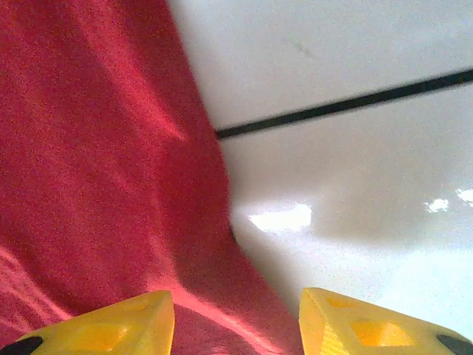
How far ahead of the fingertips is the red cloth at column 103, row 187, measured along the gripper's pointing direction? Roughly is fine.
0.04 meters
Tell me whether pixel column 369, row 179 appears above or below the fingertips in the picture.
above
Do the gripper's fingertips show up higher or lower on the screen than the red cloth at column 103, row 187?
lower
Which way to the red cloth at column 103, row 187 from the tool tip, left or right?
left
